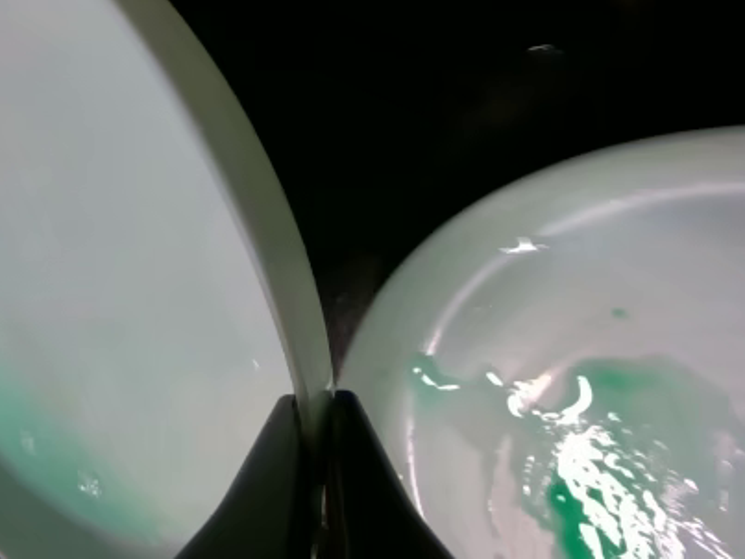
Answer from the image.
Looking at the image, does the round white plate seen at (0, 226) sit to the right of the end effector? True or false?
False.
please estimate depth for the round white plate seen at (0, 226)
14.7 centimeters.
